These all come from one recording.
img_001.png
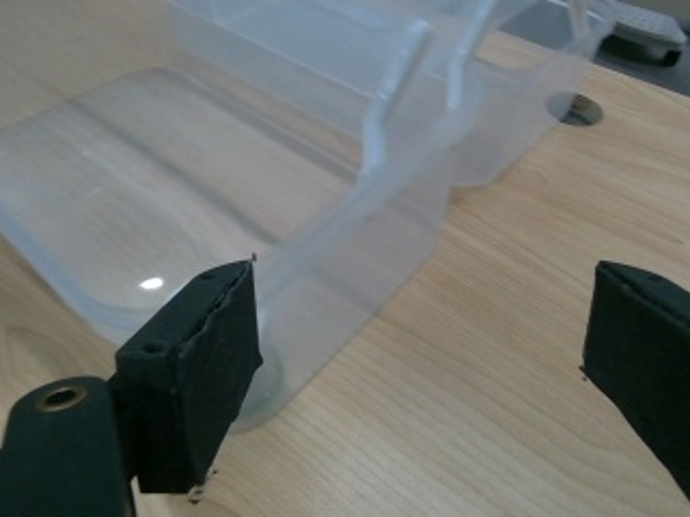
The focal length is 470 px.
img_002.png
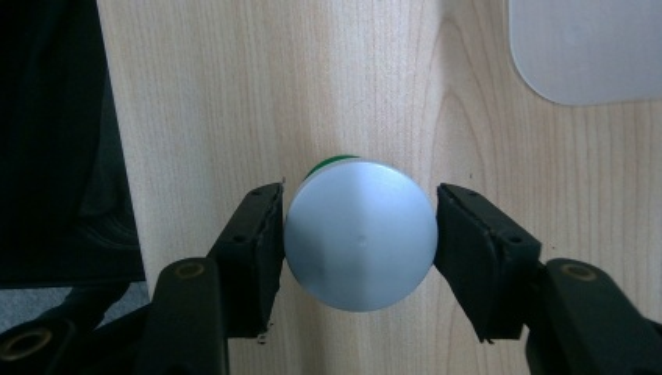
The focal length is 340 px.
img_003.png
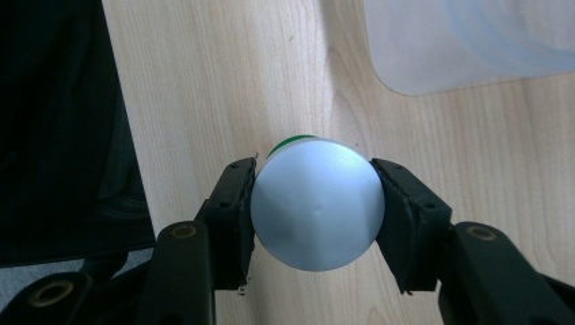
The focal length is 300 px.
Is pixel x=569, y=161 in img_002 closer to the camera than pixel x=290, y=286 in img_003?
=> Yes.
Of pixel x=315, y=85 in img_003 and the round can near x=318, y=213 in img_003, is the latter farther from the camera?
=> No.
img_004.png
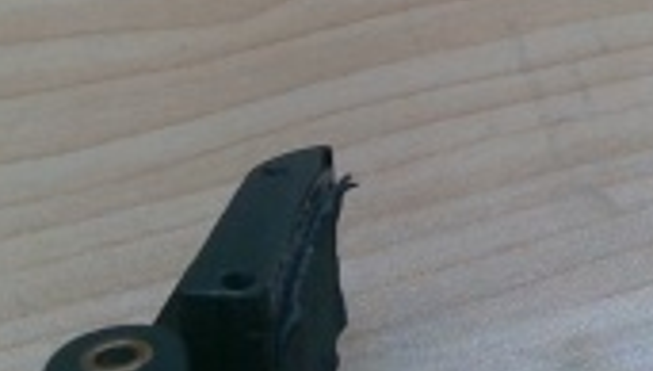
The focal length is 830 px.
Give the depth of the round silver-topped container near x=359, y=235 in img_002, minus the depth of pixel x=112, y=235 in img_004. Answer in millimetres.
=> -55 mm.
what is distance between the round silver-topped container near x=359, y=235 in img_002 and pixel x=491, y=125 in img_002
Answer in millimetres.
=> 86 mm.
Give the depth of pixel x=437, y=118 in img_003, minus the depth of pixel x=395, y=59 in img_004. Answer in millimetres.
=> 35 mm.
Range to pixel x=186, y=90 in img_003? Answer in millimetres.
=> 183 mm.
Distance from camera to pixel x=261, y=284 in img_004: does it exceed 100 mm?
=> No.
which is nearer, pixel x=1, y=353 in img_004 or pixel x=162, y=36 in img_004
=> Pixel x=1, y=353 in img_004.
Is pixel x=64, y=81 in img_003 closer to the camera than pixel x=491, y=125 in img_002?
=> No.
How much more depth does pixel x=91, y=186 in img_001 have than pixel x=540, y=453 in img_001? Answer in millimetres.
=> 117 mm.
